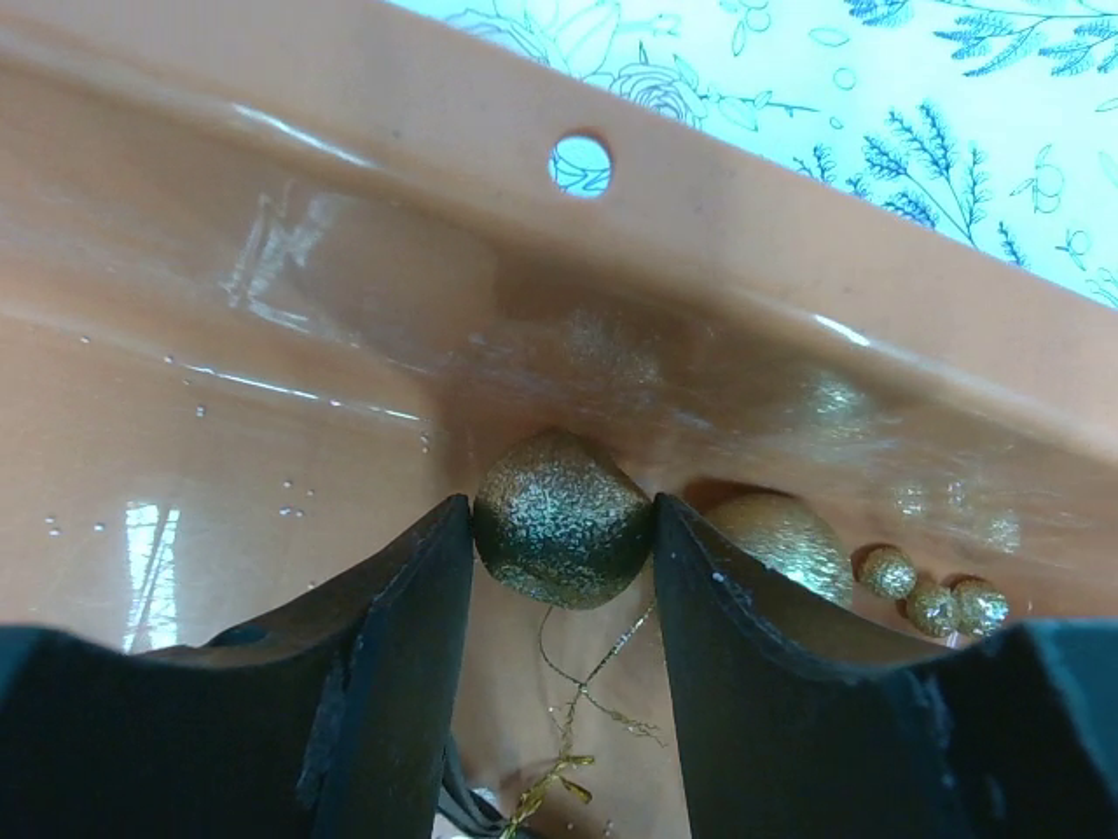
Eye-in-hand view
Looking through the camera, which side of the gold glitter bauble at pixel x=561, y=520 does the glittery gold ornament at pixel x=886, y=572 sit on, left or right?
right
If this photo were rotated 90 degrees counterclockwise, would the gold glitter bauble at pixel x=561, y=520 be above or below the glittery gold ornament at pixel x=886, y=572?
below
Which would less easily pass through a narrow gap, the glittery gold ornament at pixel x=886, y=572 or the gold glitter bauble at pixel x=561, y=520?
the gold glitter bauble
